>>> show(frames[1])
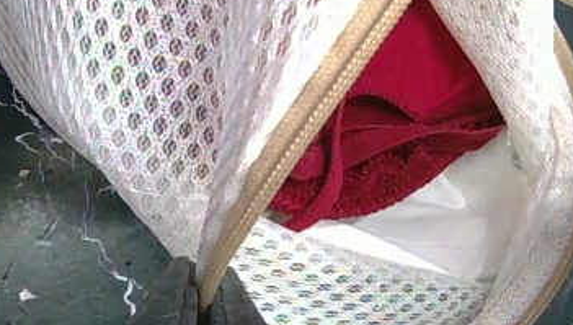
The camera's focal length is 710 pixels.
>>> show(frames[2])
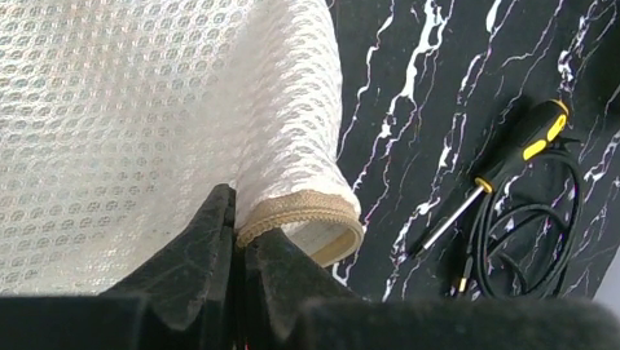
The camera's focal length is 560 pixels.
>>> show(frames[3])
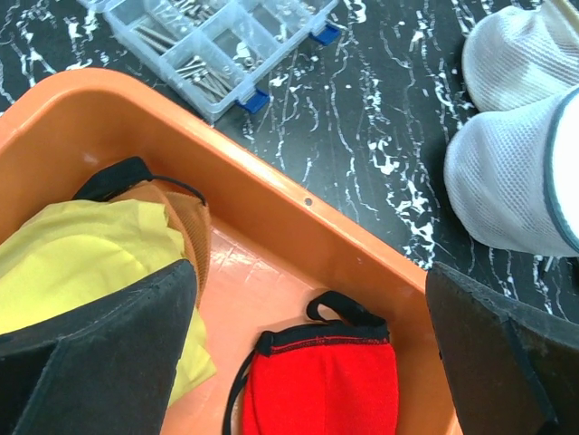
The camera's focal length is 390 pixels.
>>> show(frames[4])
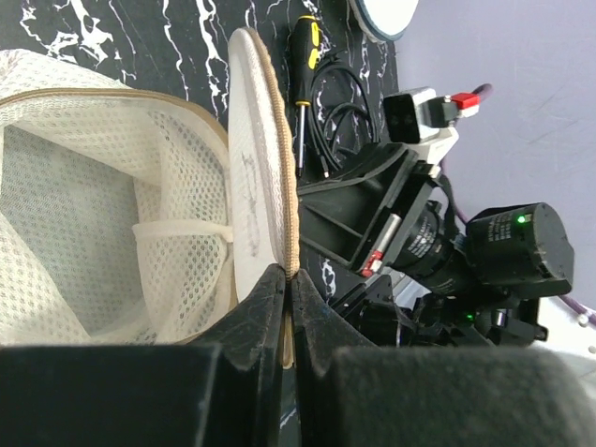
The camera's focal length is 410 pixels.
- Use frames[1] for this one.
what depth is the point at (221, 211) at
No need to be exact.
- About 12 centimeters.
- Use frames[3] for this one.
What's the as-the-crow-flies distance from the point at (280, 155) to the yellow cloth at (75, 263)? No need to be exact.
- About 21 centimeters.
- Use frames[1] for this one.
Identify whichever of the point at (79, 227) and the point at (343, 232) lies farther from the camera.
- The point at (79, 227).
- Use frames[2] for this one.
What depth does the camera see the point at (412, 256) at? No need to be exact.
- About 42 centimeters.
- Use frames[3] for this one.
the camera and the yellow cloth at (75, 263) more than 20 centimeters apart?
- Yes.
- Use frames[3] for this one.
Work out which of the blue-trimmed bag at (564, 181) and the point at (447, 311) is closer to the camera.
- The point at (447, 311).
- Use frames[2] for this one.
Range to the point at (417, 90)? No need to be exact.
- About 36 centimeters.
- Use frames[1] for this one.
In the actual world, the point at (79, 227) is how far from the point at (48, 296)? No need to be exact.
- About 3 centimeters.
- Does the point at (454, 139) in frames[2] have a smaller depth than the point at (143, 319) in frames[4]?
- No.
